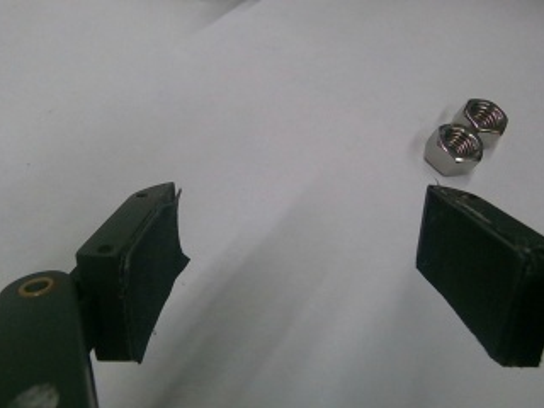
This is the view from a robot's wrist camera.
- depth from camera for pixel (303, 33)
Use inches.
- 8.1 in
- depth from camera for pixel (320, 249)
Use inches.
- 5.7 in
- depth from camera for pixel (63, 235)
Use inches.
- 5.2 in
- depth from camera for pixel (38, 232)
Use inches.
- 5.1 in
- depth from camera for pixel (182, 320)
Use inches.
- 4.9 in
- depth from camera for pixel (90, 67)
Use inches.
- 6.8 in
